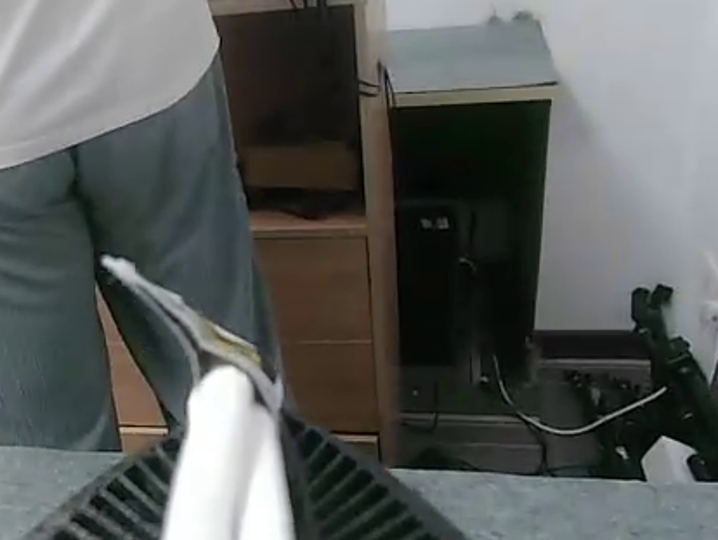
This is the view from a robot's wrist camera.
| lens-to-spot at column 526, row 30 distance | 1485 millimeters |
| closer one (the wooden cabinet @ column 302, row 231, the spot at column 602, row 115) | the wooden cabinet @ column 302, row 231 |
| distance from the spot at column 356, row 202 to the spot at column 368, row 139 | 94 millimeters |
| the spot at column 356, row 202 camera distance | 1110 millimeters |
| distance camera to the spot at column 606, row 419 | 1356 millimeters |
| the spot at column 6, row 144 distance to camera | 615 millimeters |
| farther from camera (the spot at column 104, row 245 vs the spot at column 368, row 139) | the spot at column 368, row 139 |
